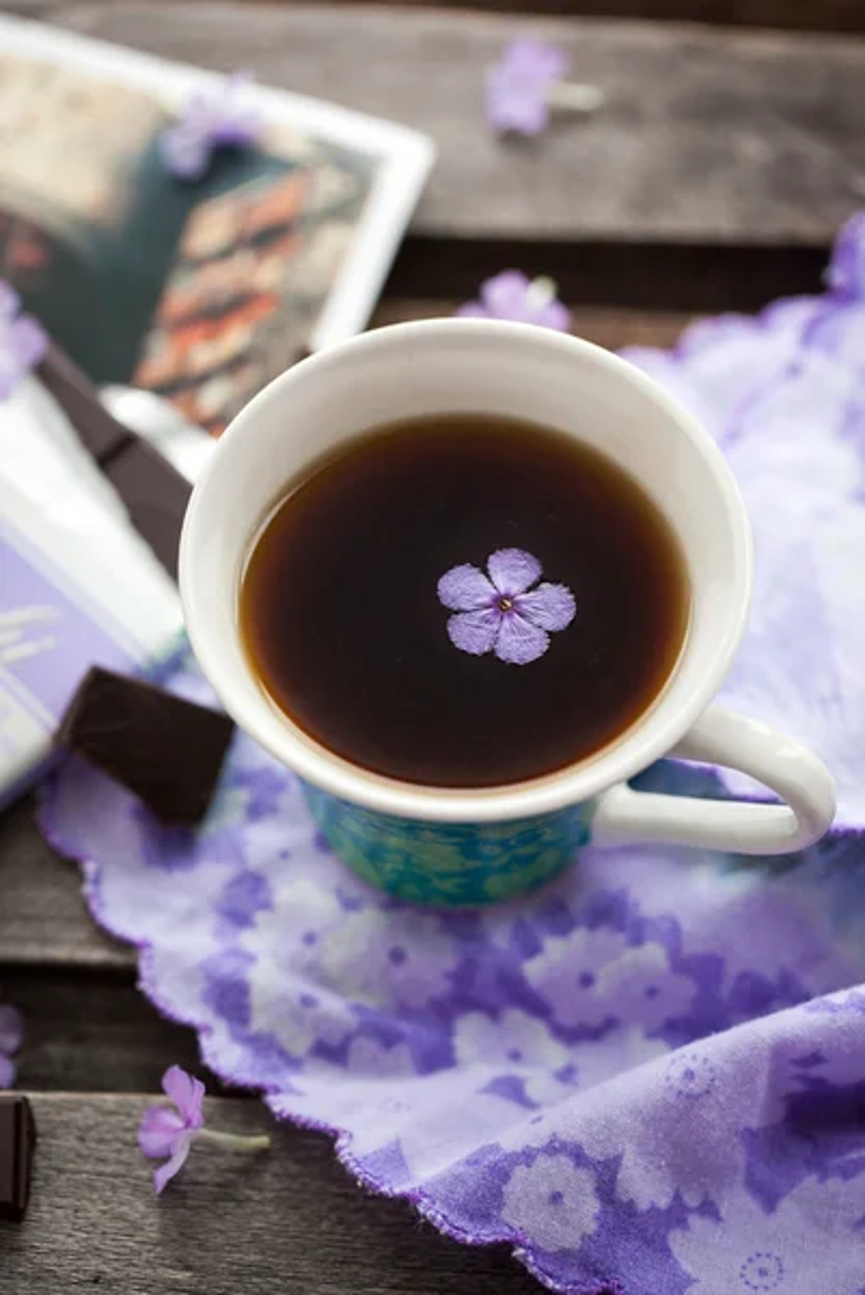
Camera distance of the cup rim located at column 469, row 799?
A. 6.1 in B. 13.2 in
B.
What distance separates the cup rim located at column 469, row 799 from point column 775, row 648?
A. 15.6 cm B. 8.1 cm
B.
